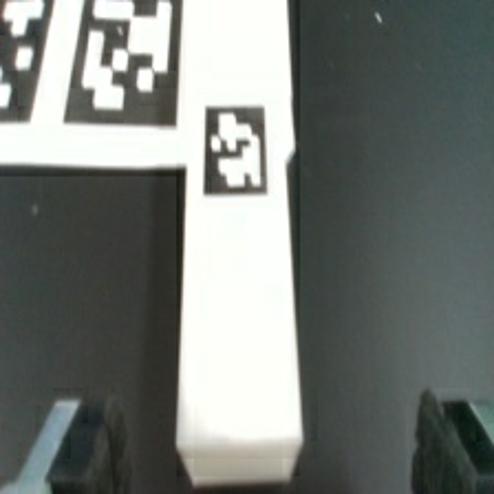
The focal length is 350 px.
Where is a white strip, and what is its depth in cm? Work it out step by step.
Pixel: (54, 84)
Opposite edges: (45, 59), (71, 64)
Size in pixels = sqrt((71 - 45)^2 + (64 - 59)^2) = 26 px
Real size: about 1.2 cm
Distance from the camera = focal length * real size / size in pixels = 350 * 1.2 / 26 = 16.2 cm
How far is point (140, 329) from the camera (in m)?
0.124
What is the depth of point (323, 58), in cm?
16.1
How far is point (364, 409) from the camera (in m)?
0.117
